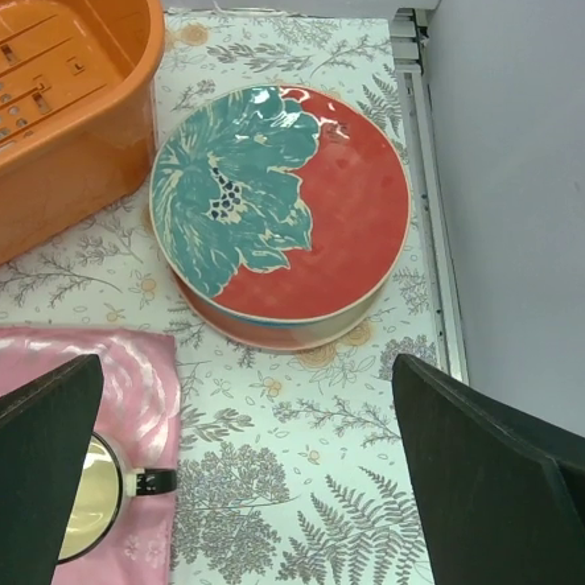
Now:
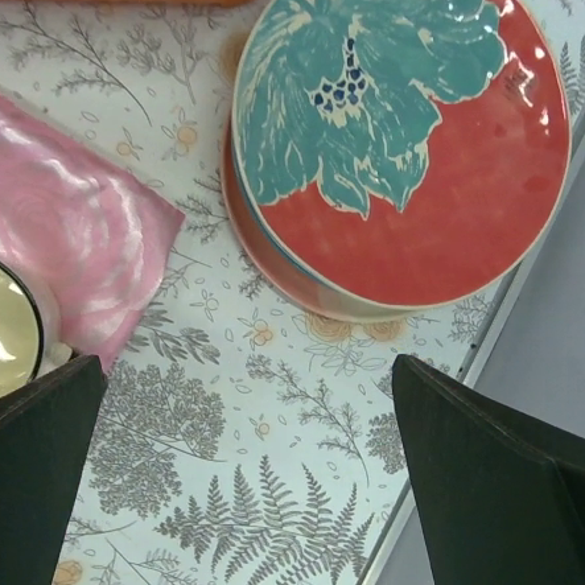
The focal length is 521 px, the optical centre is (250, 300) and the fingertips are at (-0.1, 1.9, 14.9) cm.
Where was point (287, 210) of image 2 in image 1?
[232, 291]
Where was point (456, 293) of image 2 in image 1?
[378, 278]
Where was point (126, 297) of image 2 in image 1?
[162, 412]
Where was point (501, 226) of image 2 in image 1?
[382, 219]
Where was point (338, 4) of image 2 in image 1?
[194, 154]
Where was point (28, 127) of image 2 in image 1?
[44, 335]
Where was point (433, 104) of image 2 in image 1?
[291, 174]
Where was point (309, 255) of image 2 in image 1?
[263, 310]
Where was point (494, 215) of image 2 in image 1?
[373, 215]
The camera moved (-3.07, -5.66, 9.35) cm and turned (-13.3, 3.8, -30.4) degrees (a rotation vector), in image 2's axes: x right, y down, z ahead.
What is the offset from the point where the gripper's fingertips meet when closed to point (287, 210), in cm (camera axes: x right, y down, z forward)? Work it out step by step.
Same point in image 1: (232, 291)
Lens distortion: small
With the camera's turn undone = (232, 291) rotated by (13.3, -3.8, 30.4) degrees = (237, 155)
Shift in y = 155 − 210 = -55 px
Pixels from centre = 155 − 300 = -145 px
Depth = (focal length × move down − pixels from centre × move ahead) ÷ shift = (521 × (-5.66) − (-145) × 9.35) ÷ (-55) = (-2948.86 − (-1355.75)) ÷ (-55) = -1593.11 ÷ (-55) = 29.0 cm
Right of the camera = (x − centre x) × depth ÷ focal length = (287 − 250) × 29.0 ÷ 521 = 2.1 cm
Down from the camera = (y − centre y) × depth ÷ focal length = (210 − 300) × 29.0 ÷ 521 = -5.0 cm
From the fingertips = (right, down, depth) − fingertips = (2.1, -5.0, 29.0) − (-0.1, 1.9, 14.9) = (2.2, -6.9, 14.1) cm
Would the fingertips close on that exact spot? no
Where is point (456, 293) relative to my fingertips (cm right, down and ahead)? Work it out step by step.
Same point in image 1: (378, 278)
Lens distortion: small
With the camera's turn undone = (378, 278) rotated by (13.3, -3.8, 30.4) degrees = (371, 221)
Shift in x = 371 − 456 = -85 px
Pixels from centre = 371 − 250 = 121 px
Depth = (focal length × move right − pixels from centre × move ahead) ÷ shift = (521 × (-3.07) − 121 × 9.35) ÷ (-85) = (-1599.47 − 1131.35) ÷ (-85) = -2730.82 ÷ (-85) = 32.1 cm
Right of the camera = (x − centre x) × depth ÷ focal length = (456 − 250) × 32.1 ÷ 521 = 12.7 cm
Down from the camera = (y − centre y) × depth ÷ focal length = (293 − 300) × 32.1 ÷ 521 = -0.4 cm
From the fingertips = (right, down, depth) − fingertips = (12.7, -0.4, 32.1) − (-0.1, 1.9, 14.9) = (12.8, -2.3, 17.2) cm
Would the fingertips close on that exact spot? no
